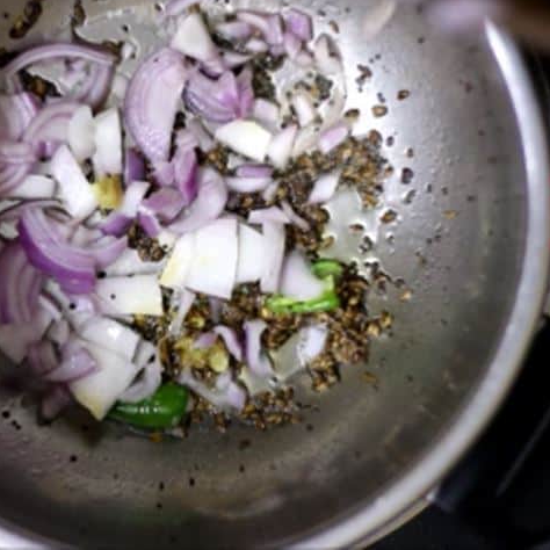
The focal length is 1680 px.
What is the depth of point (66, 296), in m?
0.57
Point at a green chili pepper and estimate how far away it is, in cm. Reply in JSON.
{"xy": [154, 409], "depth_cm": 56.0}
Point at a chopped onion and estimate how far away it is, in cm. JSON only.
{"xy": [154, 102], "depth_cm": 56.5}
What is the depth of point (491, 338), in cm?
51.7
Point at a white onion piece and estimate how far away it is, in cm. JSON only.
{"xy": [215, 259], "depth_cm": 56.0}
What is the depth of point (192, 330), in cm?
56.5
